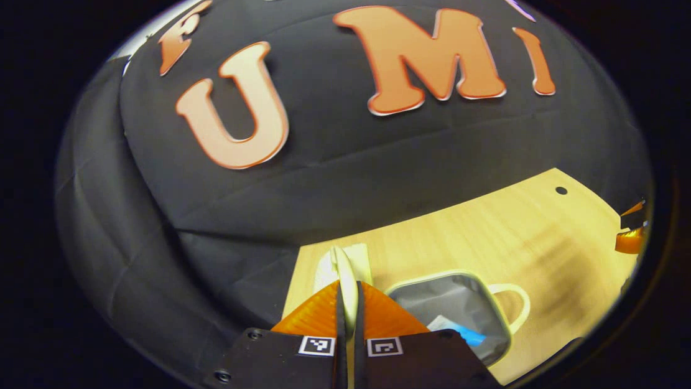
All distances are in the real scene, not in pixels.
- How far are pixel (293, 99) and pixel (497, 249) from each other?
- 65.1 cm.
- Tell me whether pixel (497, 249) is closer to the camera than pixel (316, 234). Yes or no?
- Yes.
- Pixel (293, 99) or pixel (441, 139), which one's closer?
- Pixel (293, 99).
